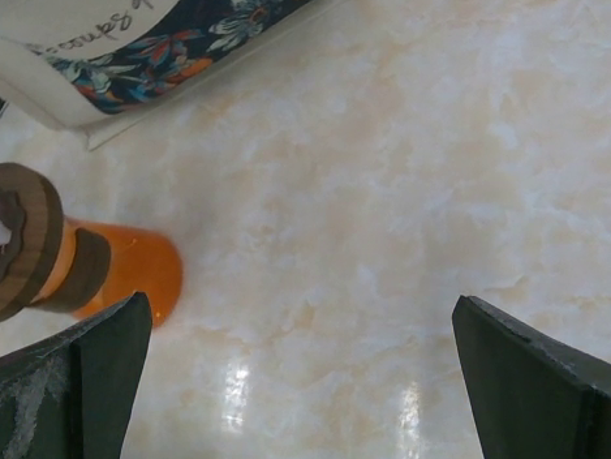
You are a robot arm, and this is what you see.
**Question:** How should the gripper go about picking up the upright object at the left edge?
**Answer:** Move left, then grip its sides gently.

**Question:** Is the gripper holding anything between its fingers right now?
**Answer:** No, the space between them is empty.

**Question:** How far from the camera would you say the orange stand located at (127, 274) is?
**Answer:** 36.9 cm

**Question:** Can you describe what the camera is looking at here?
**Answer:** The camera looks down at a glossy, cream and beige marbled surface, most of which is empty. An orange and brown object stands at the left, and a pale item with a dark floral pattern and some lettering is partly visible at the top left. Two dark gripper fingers reach in from the bottom corners.

